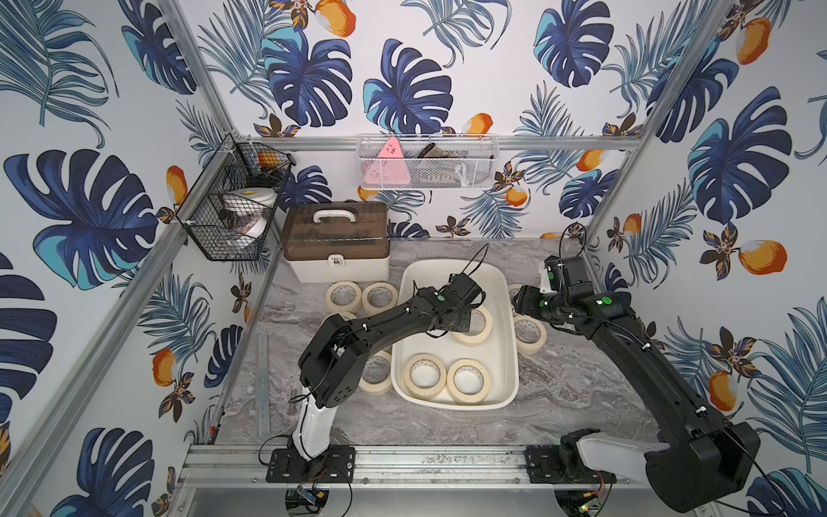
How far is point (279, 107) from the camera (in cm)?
88.6
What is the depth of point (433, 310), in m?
0.62
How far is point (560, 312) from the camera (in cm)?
62.1
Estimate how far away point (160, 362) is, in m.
0.69
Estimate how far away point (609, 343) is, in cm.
50.9
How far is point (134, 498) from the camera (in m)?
0.61
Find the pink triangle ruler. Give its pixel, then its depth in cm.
(390, 169), 88.8 cm
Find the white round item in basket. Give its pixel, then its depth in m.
(249, 203), 0.810 m
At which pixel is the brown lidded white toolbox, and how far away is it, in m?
(324, 242), 0.935 m
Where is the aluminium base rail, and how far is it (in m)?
(402, 469), 0.766 m
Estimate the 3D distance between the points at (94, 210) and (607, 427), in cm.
118.3
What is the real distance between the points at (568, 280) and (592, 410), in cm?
47.0
